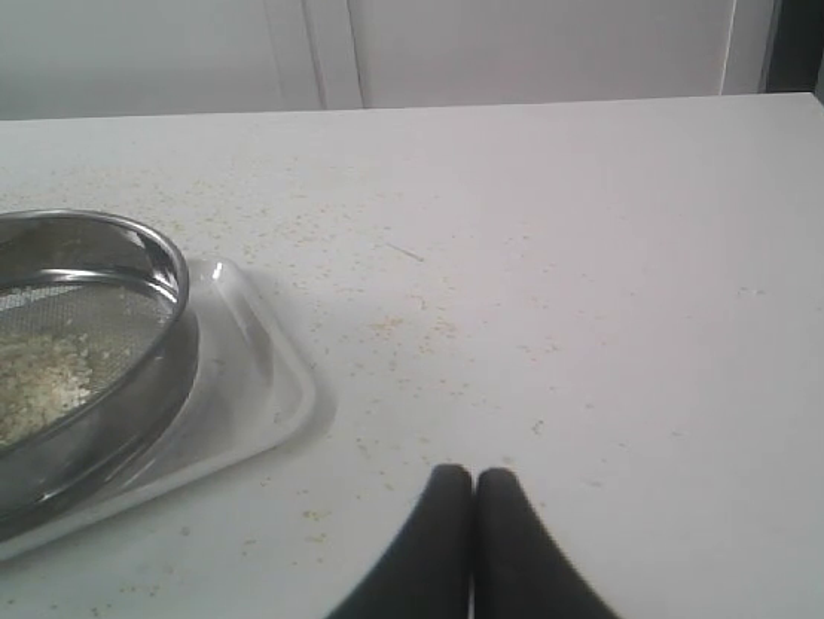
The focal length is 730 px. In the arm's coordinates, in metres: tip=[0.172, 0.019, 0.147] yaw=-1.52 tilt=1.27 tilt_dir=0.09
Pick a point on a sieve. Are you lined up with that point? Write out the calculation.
Sieve: pixel (97, 320)
Where the gripper would land if lowered straight down: below the image
Offset right in the image ~ -0.230 m
Offset up in the image ~ 0.262 m
Image right, in the arm's axes = (cos(yaw), sin(yaw)) = (cos(-1.52), sin(-1.52)) = (0.051, -0.999)
Image up, in the arm's axes = (-sin(yaw), cos(yaw)) = (0.999, 0.051)
Move = offset right * image right + offset up * image up = -0.230 * (0.051, -0.999) + 0.262 * (0.999, 0.051) = (0.250, 0.243) m
Goal = tip + move = (0.172, 0.019) + (0.250, 0.243) = (0.422, 0.262) m
Distance to move = sqrt(0.250**2 + 0.243**2) = 0.349 m
Lined up (within 0.02 m)? 0.349 >= 0.02, so no
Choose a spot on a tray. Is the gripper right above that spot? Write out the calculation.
Tray: pixel (253, 398)
Where the gripper would land if lowered straight down: below the image
Offset right in the image ~ -0.128 m
Offset up in the image ~ 0.200 m
Image right, in the arm's axes = (cos(yaw), sin(yaw)) = (cos(-1.52), sin(-1.52)) = (0.051, -0.999)
Image up, in the arm's axes = (-sin(yaw), cos(yaw)) = (0.999, 0.051)
Move = offset right * image right + offset up * image up = -0.128 * (0.051, -0.999) + 0.200 * (0.999, 0.051) = (0.193, 0.138) m
Goal = tip + move = (0.172, 0.019) + (0.193, 0.138) = (0.365, 0.157) m
Distance to move = sqrt(0.193**2 + 0.138**2) = 0.237 m
Lined up (within 0.02 m)? 0.237 >= 0.02, so no
